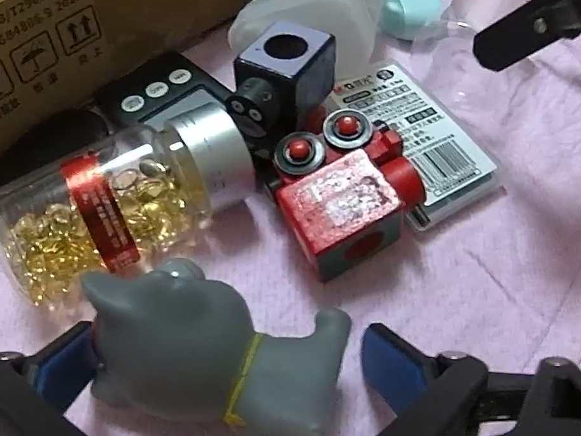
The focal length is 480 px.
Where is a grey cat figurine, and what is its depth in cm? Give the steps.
Location: (180, 347)
Opposite edges: (97, 315), (335, 394)
Span in the image = √((335 - 97)² + (394 - 315)²) = 251 px
Physical span ≈ 6.5 cm
Depth = focal length × physical span / span in the image = 480 × 6.5 / 251 = 12.4 cm
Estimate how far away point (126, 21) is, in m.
0.211
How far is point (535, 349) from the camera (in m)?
0.147
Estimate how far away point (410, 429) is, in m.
0.068
